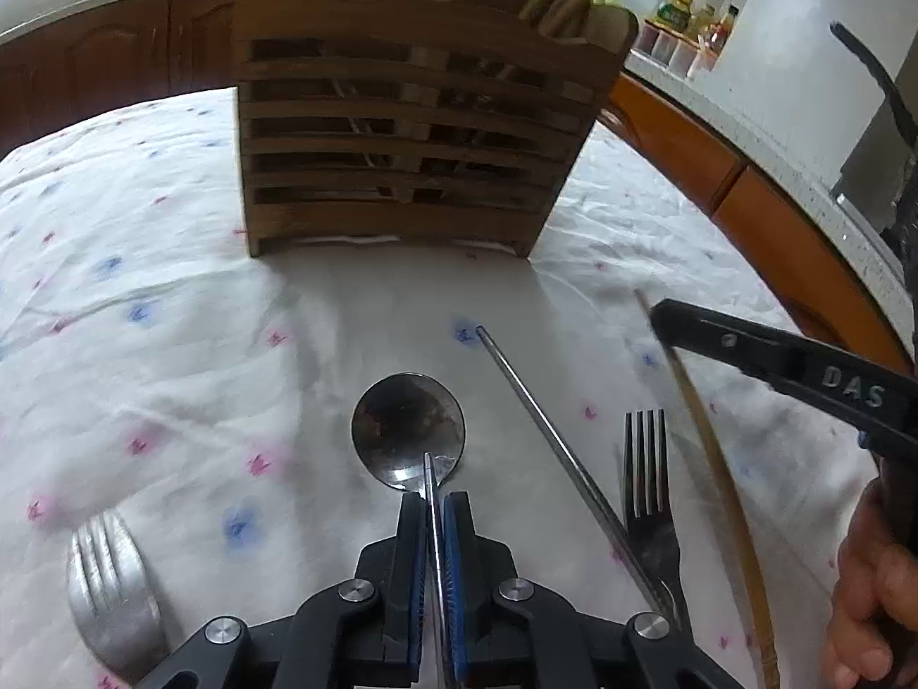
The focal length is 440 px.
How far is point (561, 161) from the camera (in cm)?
16.8
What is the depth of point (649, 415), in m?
0.156
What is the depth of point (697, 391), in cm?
19.1
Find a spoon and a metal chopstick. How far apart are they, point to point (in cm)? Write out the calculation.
Spoon: at (408, 425), depth: about 14.1 cm
Metal chopstick: at (540, 421), depth: about 15.8 cm
Difference in the image plane: about 4.8 cm
Depth difference = 15.8 - 14.1 = 1.7 cm
Total distance = sqrt(difference in the image plane^2 + depth difference^2) = sqrt(4.8^2 + 1.7^2) = 5.1 cm
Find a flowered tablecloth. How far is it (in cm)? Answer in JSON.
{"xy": [145, 335], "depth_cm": 13.9}
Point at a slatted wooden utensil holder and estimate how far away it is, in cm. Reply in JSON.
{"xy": [406, 146], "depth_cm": 15.0}
